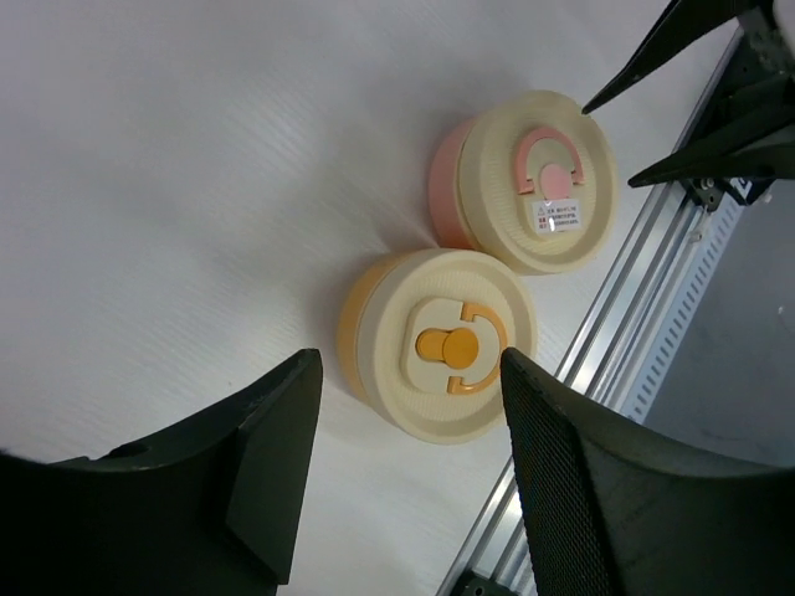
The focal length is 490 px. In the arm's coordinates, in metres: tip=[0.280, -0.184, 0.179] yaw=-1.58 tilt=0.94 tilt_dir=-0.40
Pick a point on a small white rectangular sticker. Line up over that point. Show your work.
Small white rectangular sticker: at (555, 216)
Where the gripper would land: (284, 322)
Offset right in the picture ≈ 0.155 m
Offset up in the picture ≈ 0.066 m
Picture right, in the arm's axes = (cos(yaw), sin(yaw)) = (cos(-1.58), sin(-1.58)) = (-0.009, -1.000)
Picture up, in the arm's axes = (-sin(yaw), cos(yaw)) = (1.000, -0.009)
Move = offset right × picture right + offset up × picture up = 0.155 × (-0.009, -1.000) + 0.066 × (1.000, -0.009) = (0.065, -0.156) m
Goal = tip + move = (0.280, -0.184) + (0.065, -0.156) = (0.345, -0.340) m
Length of the move = √(0.065² + (-0.156)²) = 0.169 m
Lined up before the move (within 0.02 m)? 0.169 ≥ 0.02, so no
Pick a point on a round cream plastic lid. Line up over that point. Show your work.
Round cream plastic lid: at (539, 176)
Where the gripper would land: (284, 322)
Offset right in the picture ≈ 0.143 m
Offset up in the picture ≈ 0.090 m
Picture right, in the arm's axes = (cos(yaw), sin(yaw)) = (cos(-1.58), sin(-1.58)) = (-0.009, -1.000)
Picture up, in the arm's axes = (-sin(yaw), cos(yaw)) = (1.000, -0.009)
Move = offset right × picture right + offset up × picture up = 0.143 × (-0.009, -1.000) + 0.090 × (1.000, -0.009) = (0.089, -0.144) m
Goal = tip + move = (0.280, -0.184) + (0.089, -0.144) = (0.369, -0.328) m
Length of the move = √(0.089² + (-0.144)²) = 0.169 m
Lined up before the move (within 0.02 m)? 0.169 ≥ 0.02, so no
